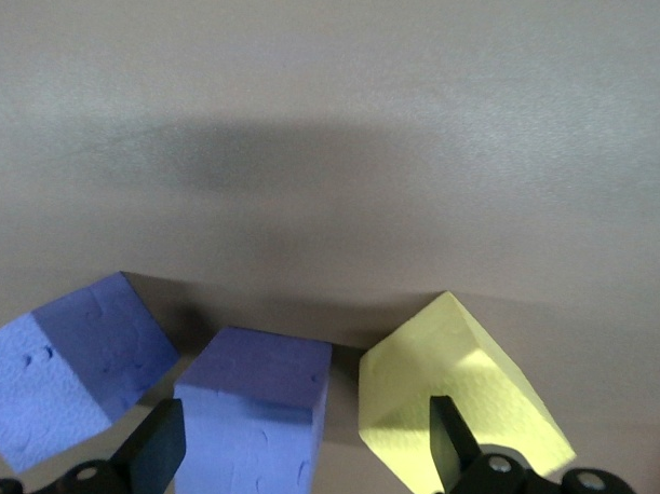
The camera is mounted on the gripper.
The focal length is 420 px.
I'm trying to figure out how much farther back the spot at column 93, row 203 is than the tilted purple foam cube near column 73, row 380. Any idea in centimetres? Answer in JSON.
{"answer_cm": 4.7}
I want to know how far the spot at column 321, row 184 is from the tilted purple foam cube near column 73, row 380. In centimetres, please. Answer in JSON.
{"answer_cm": 13.7}
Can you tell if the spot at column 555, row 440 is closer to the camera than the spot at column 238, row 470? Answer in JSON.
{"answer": true}
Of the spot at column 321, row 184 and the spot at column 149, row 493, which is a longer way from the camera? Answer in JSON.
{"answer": "spot at column 321, row 184"}
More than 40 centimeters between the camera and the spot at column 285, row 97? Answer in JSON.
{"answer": false}
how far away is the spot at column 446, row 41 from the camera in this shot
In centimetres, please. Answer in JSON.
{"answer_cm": 18.1}
